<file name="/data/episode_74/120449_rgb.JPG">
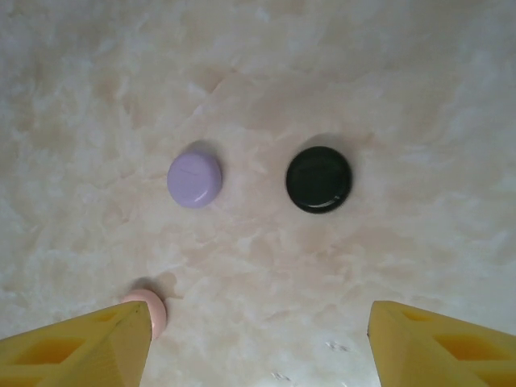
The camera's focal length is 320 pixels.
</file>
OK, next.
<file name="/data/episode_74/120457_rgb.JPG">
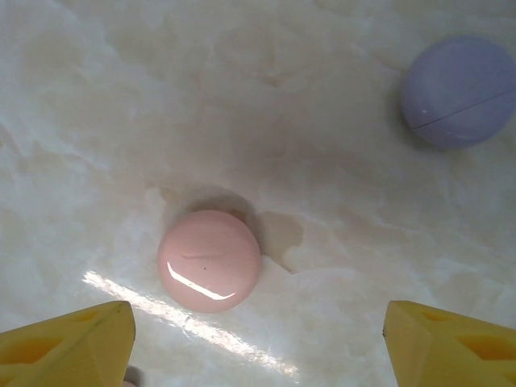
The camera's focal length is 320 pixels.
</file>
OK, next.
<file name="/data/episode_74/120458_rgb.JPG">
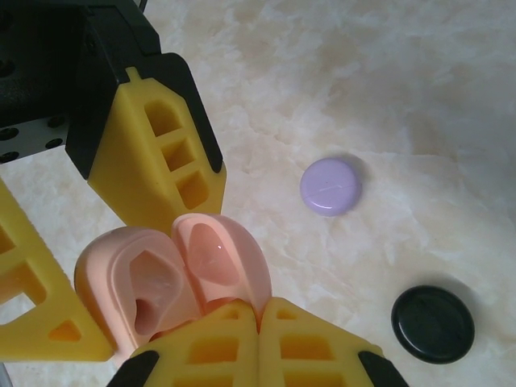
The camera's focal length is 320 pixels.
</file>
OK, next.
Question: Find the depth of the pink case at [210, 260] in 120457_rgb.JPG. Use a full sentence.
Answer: The distance between the lens and the pink case at [210, 260] in 120457_rgb.JPG is 148 mm.

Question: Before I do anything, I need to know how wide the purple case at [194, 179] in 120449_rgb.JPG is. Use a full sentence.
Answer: The physical width of the purple case at [194, 179] in 120449_rgb.JPG comes out to 49 mm.

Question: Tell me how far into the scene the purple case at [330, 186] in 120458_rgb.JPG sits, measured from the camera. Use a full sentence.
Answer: By my estimate, the purple case at [330, 186] in 120458_rgb.JPG is 256 mm from the camera.

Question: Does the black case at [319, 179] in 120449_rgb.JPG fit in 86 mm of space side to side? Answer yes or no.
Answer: Yes.

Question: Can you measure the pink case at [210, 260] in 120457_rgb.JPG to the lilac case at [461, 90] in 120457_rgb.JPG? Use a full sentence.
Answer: A string stretched from the pink case at [210, 260] in 120457_rgb.JPG to the lilac case at [461, 90] in 120457_rgb.JPG would measure 135 mm.

